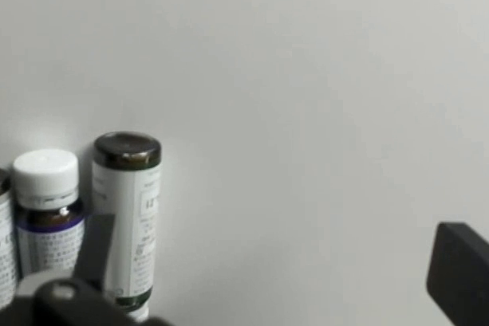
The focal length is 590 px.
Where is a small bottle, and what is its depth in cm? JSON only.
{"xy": [45, 168], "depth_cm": 19.3}
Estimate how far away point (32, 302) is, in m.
0.114
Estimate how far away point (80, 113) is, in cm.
20.5
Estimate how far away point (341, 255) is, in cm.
25.4
